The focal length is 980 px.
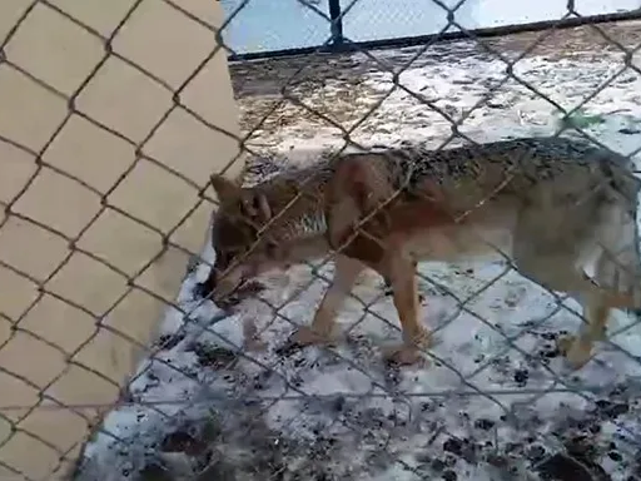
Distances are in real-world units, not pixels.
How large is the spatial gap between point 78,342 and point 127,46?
37.9 inches

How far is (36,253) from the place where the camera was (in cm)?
227

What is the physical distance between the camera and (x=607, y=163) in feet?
8.69

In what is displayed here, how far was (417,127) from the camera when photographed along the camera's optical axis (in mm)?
4575

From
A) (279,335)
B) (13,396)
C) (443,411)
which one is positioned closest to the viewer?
(13,396)

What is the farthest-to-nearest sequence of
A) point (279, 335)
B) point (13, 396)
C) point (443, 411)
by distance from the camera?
point (279, 335)
point (443, 411)
point (13, 396)

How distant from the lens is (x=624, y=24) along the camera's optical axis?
558cm

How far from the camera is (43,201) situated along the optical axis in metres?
2.32

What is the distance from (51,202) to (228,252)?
0.72 metres

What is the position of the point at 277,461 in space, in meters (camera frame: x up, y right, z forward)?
(-0.56, -0.11, 2.47)

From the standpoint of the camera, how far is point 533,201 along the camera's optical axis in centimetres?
267

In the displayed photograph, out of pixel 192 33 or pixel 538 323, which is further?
pixel 192 33

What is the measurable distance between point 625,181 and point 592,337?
1.50 feet

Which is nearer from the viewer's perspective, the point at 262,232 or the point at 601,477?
the point at 601,477

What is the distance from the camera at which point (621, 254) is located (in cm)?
279

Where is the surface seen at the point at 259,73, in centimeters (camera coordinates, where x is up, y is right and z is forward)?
(97, -35, 566)

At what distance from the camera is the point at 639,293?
280 cm

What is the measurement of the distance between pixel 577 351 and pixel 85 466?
138 cm

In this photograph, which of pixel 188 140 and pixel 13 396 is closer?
pixel 13 396

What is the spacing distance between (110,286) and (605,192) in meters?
1.38

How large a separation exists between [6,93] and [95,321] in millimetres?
657

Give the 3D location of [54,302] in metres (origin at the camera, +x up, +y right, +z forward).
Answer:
(-0.15, -0.64, 2.35)

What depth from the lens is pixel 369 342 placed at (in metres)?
3.04
